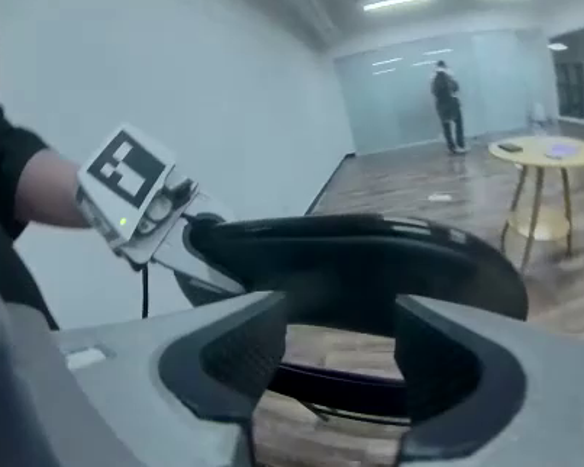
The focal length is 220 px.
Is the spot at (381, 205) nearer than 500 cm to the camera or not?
Yes
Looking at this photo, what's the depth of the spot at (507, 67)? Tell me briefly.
Close to 226 cm.
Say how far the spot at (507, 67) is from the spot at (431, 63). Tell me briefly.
183 cm
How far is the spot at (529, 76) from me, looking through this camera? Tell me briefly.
Roughly 210 cm.
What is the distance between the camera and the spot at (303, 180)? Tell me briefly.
Roughly 246 cm from the viewpoint.
